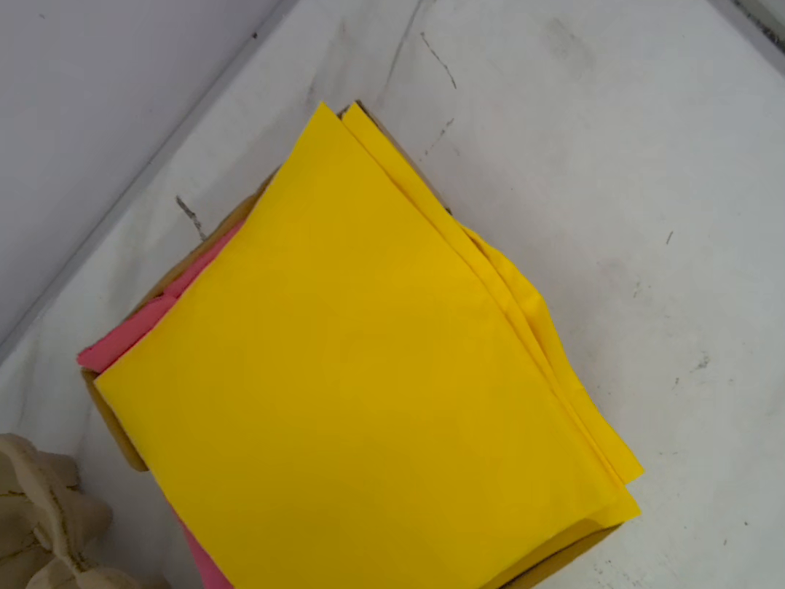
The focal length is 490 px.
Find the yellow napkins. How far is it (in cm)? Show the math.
Pixel: (354, 397)
Edge pixels: (168, 500), (526, 281)
Size in the image = sqrt((526 - 168)**2 + (500 - 281)**2) = 420 px
Physical size ~ 21.4 cm
Distance = focal length * physical size / size in the image = 490 * 21.4 / 420 = 25.0 cm
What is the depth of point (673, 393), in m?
0.237
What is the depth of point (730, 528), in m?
0.231
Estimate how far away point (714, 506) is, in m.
0.233
